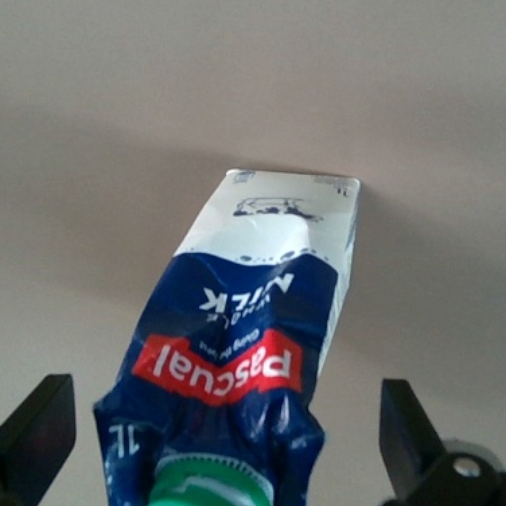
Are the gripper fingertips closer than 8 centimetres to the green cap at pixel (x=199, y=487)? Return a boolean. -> true
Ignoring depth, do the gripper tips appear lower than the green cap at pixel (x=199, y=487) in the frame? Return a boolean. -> false
